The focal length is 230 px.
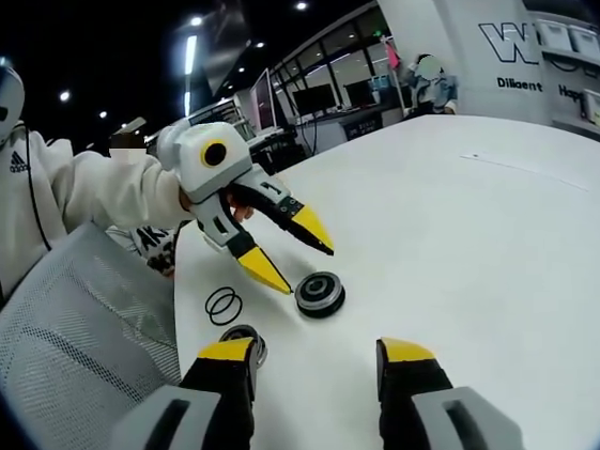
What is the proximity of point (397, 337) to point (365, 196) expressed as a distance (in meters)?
0.250

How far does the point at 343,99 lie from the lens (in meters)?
3.676

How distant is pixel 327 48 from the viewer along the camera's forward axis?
3.194m

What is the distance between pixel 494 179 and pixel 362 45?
3.802m

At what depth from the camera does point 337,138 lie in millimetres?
2093

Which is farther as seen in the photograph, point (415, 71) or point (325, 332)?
point (415, 71)

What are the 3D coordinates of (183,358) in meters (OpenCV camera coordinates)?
(-0.123, 0.137, 0.183)

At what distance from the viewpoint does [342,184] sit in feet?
1.394

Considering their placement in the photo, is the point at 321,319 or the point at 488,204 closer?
the point at 321,319

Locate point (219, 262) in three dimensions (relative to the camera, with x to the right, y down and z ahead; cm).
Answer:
(-12.3, 5.6, 33.0)

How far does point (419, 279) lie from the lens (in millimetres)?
175

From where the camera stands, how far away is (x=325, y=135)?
218.9cm

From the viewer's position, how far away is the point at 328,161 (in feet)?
1.976

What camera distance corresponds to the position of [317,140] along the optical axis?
2328mm

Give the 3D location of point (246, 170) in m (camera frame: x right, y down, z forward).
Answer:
(-0.057, -0.058, 0.232)

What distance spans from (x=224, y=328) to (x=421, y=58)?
2.582 metres

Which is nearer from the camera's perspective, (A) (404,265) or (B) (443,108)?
(A) (404,265)

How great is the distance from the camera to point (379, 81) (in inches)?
84.96

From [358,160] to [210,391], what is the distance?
54.1cm

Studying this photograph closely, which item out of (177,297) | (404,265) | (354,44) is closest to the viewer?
(404,265)

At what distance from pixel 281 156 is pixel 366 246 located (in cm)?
262.7

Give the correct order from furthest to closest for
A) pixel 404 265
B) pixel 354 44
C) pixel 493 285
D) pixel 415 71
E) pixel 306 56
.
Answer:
pixel 306 56 → pixel 354 44 → pixel 415 71 → pixel 404 265 → pixel 493 285

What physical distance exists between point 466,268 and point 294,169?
0.556 metres
